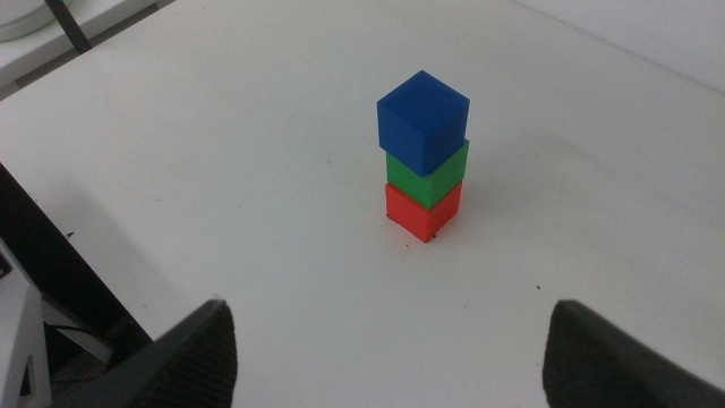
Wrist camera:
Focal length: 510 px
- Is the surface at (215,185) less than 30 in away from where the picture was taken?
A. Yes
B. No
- A
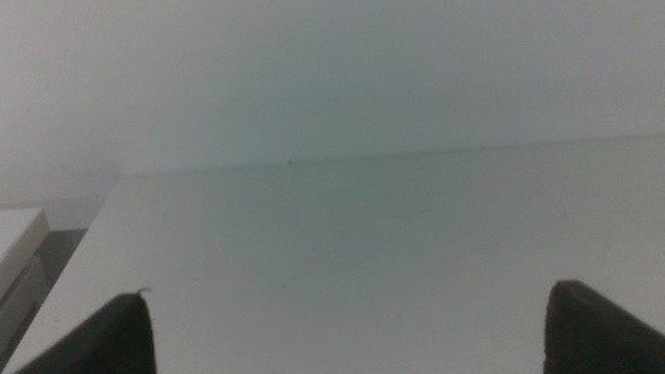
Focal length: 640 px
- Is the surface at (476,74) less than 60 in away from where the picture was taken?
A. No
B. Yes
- B
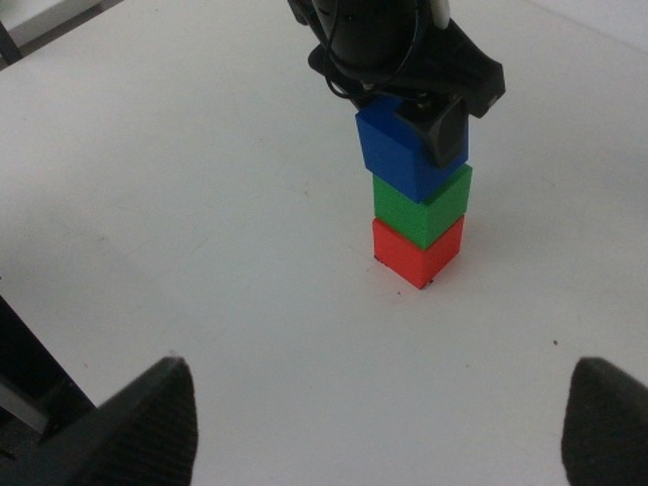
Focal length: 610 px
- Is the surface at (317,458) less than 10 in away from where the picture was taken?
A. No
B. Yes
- A
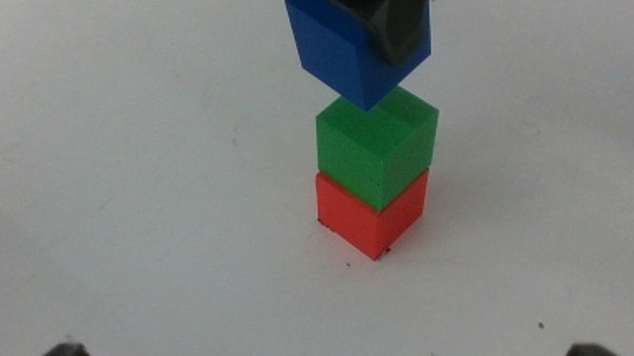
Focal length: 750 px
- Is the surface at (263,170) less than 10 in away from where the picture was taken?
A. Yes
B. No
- B
